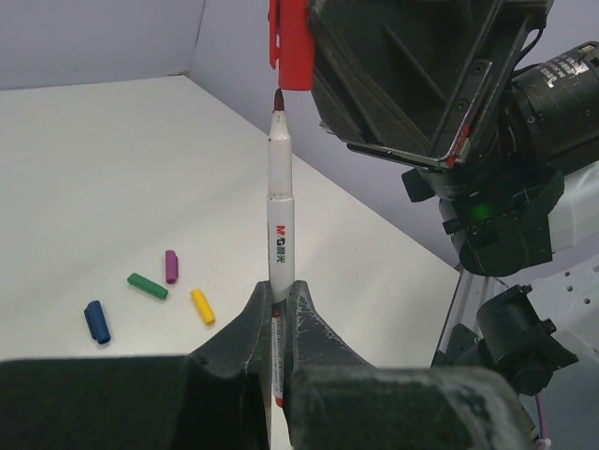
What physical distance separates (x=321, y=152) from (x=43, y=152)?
0.476 meters

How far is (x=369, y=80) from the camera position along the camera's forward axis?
12.9cm

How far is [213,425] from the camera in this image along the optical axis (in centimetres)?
4.6

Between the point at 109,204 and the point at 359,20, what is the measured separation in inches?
16.60

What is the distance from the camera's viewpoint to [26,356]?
0.962 feet

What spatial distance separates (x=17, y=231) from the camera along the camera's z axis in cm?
37.2

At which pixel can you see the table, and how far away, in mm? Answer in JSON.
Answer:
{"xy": [85, 169], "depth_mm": 476}

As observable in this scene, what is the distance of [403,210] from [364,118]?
59.3 cm

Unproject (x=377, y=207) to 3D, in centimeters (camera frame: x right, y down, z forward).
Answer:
(14.9, -4.2, 74.0)

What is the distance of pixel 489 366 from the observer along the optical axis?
386 mm

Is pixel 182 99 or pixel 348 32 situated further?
pixel 182 99

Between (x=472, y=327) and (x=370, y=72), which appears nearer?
(x=370, y=72)

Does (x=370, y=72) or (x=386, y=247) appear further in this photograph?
(x=386, y=247)

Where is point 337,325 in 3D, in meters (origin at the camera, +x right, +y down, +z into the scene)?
(0.041, 0.121, 0.452)

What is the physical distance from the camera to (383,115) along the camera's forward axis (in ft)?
0.456

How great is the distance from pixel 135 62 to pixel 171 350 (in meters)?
0.624

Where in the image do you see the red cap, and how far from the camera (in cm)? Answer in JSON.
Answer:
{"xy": [292, 48], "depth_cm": 11.0}

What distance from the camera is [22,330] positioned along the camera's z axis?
0.306m

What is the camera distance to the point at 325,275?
511mm
